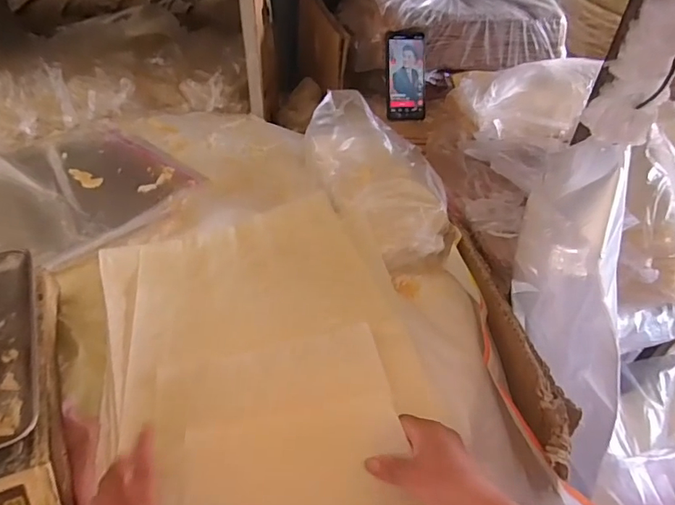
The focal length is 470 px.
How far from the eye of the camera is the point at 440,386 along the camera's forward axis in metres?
0.53

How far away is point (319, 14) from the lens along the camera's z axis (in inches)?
40.62

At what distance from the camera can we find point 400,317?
58.8 cm

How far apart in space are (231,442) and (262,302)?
0.19m

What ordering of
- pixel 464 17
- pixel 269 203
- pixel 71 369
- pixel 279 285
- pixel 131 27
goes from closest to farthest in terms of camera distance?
pixel 71 369
pixel 279 285
pixel 269 203
pixel 464 17
pixel 131 27

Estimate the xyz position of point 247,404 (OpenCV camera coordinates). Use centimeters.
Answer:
(-9.5, 16.1, 50.3)

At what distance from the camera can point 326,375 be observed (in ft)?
1.71

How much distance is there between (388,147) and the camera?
2.438 feet

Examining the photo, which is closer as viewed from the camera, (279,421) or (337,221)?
(279,421)

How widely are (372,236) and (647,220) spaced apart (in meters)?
0.35

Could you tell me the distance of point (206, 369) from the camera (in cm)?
54.7

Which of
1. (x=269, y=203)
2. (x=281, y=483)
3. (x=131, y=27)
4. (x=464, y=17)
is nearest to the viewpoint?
(x=281, y=483)

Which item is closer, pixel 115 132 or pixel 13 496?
pixel 13 496

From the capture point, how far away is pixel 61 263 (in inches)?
25.14

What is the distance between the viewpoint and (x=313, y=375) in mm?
521

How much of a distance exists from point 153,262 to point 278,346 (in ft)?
0.75

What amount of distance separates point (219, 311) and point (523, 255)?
37.7cm

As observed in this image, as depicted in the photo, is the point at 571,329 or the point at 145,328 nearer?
the point at 571,329

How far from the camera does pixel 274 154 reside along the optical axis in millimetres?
853

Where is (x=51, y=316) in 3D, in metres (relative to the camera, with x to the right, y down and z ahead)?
(-0.317, 0.071, 0.535)

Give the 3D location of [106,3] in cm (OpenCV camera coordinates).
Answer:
(-79.2, -85.6, 163.1)

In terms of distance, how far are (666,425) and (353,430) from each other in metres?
0.59
